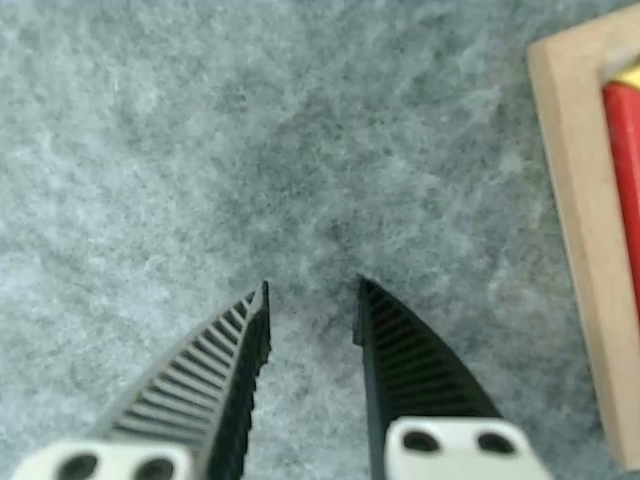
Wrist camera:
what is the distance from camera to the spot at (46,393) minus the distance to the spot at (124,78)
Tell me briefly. The gap is 2.6 cm.
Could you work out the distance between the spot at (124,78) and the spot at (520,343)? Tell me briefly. About 12.3 cm.
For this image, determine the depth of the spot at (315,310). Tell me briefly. Around 12.4 cm.
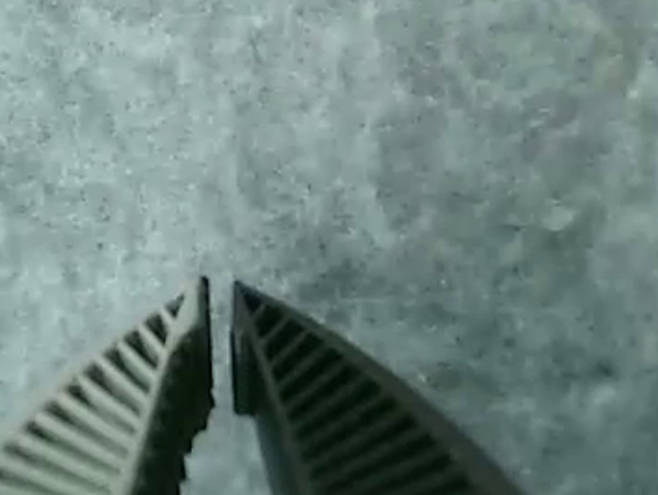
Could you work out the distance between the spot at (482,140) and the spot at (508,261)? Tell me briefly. About 2.3 cm.
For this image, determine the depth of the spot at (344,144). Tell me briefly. Around 15.7 cm.
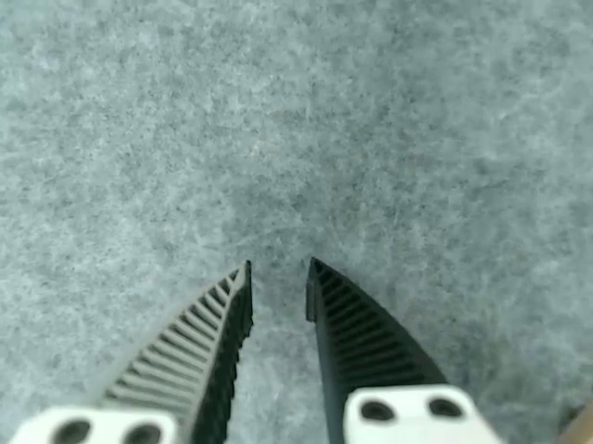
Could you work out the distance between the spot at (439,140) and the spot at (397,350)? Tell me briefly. About 6.7 cm.
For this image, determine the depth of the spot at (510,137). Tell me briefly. Around 12.6 cm.
